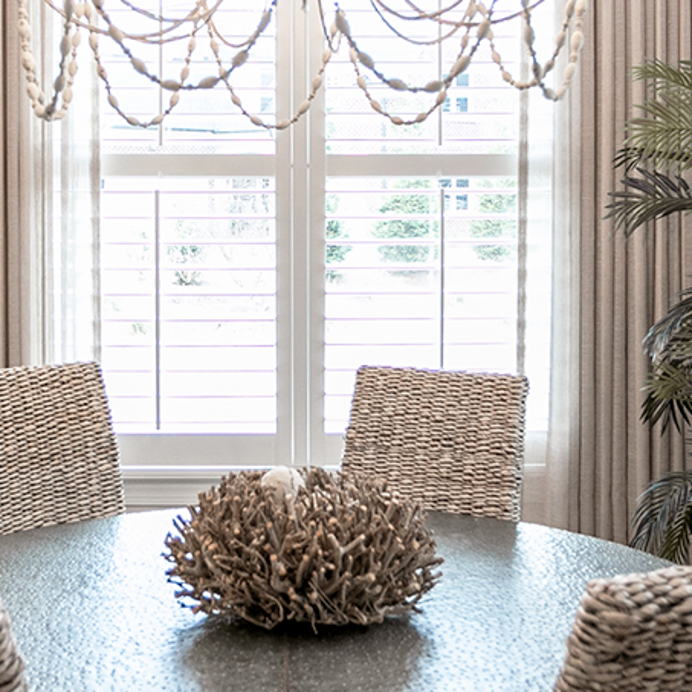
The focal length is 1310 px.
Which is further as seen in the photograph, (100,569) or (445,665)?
(100,569)

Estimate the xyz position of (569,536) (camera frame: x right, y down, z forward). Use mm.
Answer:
(420, 355, 2543)

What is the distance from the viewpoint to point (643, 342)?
3.58 meters

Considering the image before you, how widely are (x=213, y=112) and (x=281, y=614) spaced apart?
216 centimetres

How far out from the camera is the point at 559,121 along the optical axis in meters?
3.74

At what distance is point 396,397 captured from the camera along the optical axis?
9.82 feet

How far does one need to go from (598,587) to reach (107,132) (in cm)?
281

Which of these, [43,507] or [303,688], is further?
[43,507]

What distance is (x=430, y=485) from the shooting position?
2.91 meters

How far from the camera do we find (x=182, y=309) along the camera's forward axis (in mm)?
3844

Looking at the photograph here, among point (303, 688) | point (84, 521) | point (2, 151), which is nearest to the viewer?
point (303, 688)

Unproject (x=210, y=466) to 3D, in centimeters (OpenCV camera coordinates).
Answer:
(-40, 35, 391)

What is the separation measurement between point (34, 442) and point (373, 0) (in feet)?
5.05

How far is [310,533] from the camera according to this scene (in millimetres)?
1910

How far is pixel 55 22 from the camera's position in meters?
3.65

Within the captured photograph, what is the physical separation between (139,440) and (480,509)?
1361 millimetres

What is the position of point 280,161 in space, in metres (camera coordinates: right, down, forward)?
(-0.19, -0.55, 3.83)

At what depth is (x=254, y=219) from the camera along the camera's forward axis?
3838 millimetres

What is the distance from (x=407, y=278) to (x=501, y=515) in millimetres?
1157

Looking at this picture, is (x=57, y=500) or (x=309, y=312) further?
(x=309, y=312)

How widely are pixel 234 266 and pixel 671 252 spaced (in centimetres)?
126

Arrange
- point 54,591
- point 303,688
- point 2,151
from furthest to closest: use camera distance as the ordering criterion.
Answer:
point 2,151 → point 54,591 → point 303,688

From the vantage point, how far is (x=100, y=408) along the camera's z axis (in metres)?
3.02
